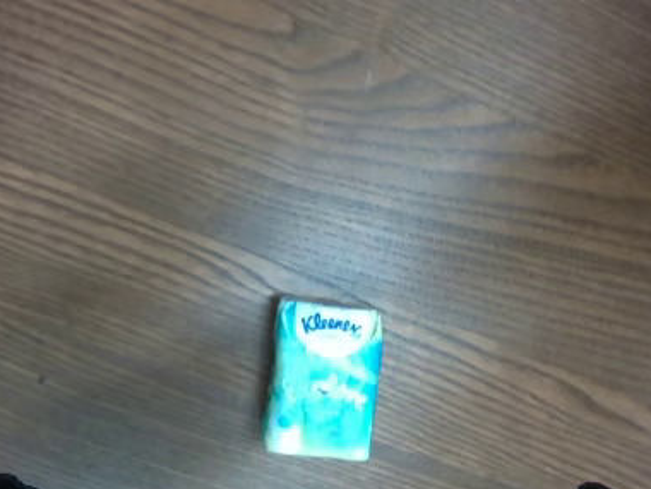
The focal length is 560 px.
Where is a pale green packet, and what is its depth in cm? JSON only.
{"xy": [321, 410], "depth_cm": 26.9}
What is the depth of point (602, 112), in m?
0.31
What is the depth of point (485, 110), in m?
0.30
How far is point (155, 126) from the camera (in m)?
0.28
